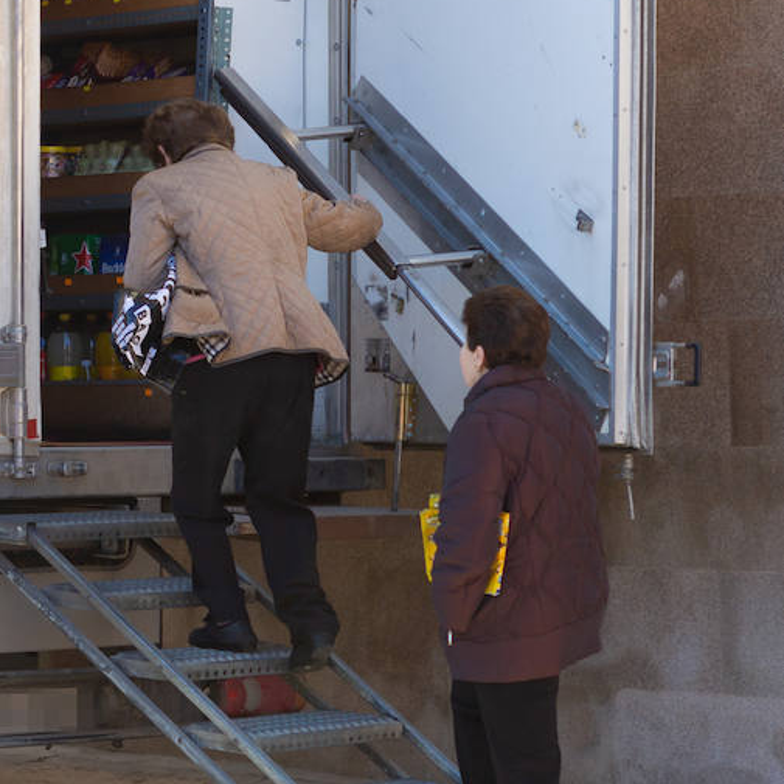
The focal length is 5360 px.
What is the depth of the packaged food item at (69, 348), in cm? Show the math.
Endpoints: (68, 316), (68, 381)
Real span ≈ 24.7 cm
Span in the image = 381 - 316 = 65 px
Distance from the camera = focal length · real span / span in the image = 5360 · 24.7 / 65 = 2036.8 cm
